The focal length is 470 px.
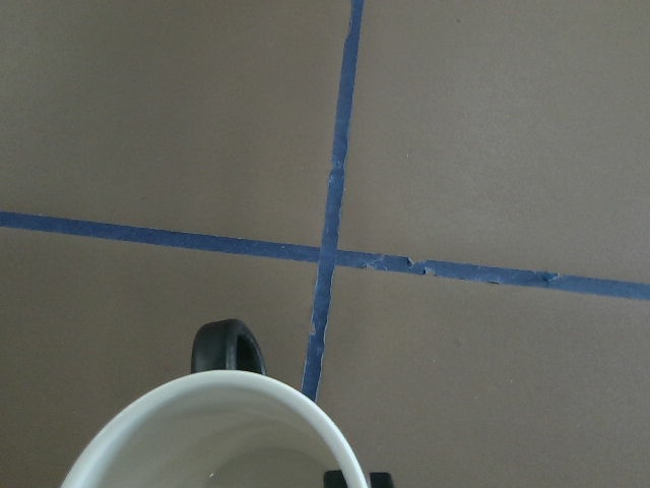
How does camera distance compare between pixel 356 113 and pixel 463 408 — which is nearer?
pixel 463 408

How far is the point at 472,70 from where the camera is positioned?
321 millimetres

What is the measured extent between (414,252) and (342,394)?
0.304 ft

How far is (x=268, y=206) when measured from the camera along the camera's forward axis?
0.29 m

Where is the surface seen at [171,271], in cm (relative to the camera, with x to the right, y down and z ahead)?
(-9.2, 1.6, 28.3)

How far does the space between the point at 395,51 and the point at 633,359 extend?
0.24 m

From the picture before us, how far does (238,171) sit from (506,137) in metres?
0.17

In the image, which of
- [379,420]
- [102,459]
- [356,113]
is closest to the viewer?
[102,459]

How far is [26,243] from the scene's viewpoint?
0.29 meters

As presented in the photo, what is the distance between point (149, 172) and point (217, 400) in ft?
0.63

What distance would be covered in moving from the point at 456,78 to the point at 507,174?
76 millimetres

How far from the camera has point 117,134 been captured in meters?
0.31

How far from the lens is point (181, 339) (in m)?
0.27

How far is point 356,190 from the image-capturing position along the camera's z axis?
29.6 cm

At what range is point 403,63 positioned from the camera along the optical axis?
0.32 metres

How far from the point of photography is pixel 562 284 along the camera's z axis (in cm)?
27.5

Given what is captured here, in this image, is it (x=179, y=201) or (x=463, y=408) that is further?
(x=179, y=201)

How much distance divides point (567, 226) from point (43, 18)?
0.39 m

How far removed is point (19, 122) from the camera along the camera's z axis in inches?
12.49

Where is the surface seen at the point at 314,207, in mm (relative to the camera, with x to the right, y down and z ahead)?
(-7, -24, 293)

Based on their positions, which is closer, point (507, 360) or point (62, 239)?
point (507, 360)

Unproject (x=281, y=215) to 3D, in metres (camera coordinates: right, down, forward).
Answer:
(-0.027, -0.019, 0.292)

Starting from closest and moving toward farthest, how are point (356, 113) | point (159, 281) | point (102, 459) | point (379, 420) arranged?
point (102, 459), point (379, 420), point (159, 281), point (356, 113)
